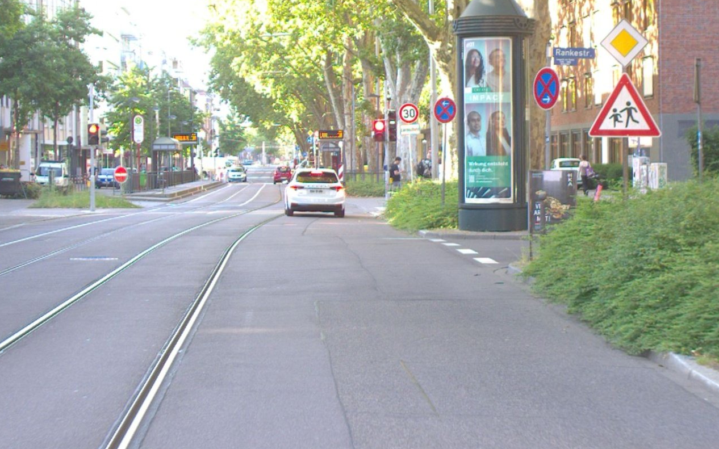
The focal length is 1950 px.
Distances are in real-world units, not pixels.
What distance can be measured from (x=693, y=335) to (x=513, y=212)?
2465 cm

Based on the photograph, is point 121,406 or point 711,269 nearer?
point 121,406

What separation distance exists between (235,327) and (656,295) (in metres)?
3.88

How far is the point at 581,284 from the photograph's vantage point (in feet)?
65.8

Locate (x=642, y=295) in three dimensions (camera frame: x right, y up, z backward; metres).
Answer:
(2.43, -0.61, -16.82)

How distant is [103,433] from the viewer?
1082 cm

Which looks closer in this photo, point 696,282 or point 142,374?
point 142,374

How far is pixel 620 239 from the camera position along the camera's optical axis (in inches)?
786

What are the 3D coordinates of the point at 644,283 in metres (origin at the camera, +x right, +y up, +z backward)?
(2.54, -0.52, -17.39)

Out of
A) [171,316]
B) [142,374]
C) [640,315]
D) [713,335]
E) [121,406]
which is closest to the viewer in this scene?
[121,406]

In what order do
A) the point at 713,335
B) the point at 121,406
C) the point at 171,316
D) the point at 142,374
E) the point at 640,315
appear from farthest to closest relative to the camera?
the point at 171,316, the point at 640,315, the point at 713,335, the point at 142,374, the point at 121,406

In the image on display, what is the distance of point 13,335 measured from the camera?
56.1 feet

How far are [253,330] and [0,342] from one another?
2.38m

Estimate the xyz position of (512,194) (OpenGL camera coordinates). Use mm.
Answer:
(3139, 599, -39912)

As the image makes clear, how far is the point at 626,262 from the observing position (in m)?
17.4

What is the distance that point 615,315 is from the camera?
1767 cm

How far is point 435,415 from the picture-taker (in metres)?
11.9

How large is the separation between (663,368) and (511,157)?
24720mm

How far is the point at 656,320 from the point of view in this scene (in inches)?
635

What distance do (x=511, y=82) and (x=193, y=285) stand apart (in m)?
17.3

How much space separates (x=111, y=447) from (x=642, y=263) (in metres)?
7.97

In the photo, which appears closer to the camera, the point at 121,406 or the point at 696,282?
the point at 121,406

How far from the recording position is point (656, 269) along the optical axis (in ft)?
56.6
